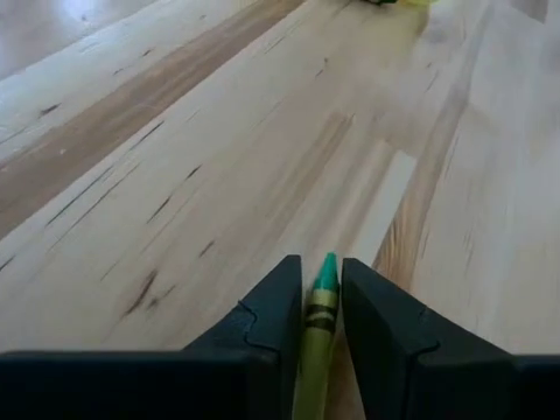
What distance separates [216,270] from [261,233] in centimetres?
1.4

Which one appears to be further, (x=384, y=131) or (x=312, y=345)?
(x=384, y=131)

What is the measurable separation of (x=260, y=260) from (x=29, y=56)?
88 mm

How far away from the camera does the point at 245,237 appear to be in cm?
8.9

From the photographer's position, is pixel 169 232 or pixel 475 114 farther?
pixel 475 114

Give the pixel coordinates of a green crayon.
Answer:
(320,333)

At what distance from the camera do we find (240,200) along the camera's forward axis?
94 mm

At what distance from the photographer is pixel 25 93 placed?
10.0 cm

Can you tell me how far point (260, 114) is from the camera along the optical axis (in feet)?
0.372

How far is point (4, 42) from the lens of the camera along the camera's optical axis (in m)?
0.108

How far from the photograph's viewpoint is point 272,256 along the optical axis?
0.088 metres

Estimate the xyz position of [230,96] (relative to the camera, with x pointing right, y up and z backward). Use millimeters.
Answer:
(-15, 34, -114)

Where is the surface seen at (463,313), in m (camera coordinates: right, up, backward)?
(0.044, -0.025, -0.088)

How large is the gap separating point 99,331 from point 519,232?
107mm

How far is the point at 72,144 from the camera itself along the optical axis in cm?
9.4

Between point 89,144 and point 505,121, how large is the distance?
12.8cm

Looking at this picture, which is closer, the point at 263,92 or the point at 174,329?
the point at 174,329

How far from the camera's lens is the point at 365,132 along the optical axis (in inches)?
4.49
